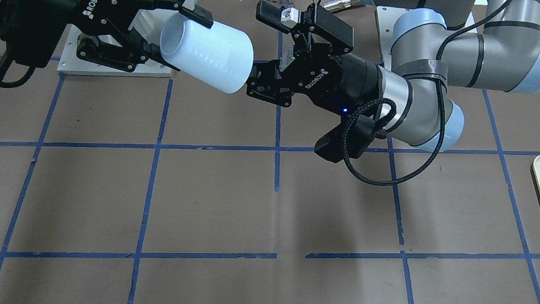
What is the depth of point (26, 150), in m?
0.942
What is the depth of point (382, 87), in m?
0.549
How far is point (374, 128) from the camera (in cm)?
50.2
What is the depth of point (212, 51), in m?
0.499
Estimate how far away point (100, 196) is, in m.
0.901
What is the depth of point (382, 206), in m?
0.911
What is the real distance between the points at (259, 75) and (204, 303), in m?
0.439
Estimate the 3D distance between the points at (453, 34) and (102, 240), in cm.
69.5
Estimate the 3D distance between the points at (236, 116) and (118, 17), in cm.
54.0
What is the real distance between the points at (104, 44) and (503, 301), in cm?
75.1
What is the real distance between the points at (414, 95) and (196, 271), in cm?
50.0
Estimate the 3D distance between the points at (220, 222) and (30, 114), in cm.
49.7
